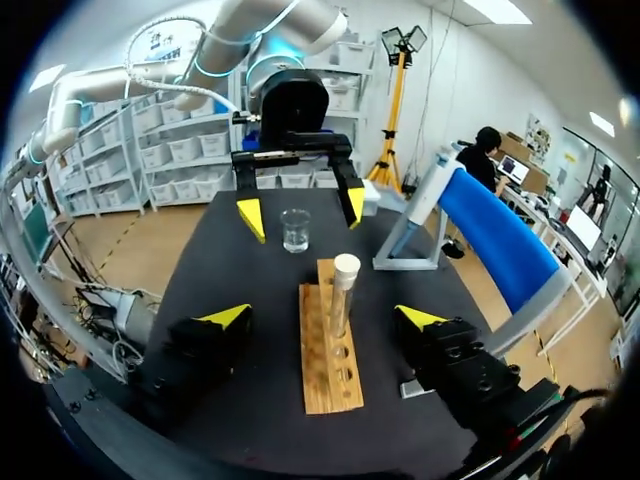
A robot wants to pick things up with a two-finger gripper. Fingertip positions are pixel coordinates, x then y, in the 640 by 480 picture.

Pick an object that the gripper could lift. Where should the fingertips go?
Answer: [[314, 275], [367, 275]]

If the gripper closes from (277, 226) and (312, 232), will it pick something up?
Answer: Yes

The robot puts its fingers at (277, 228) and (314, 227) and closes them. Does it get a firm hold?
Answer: Yes

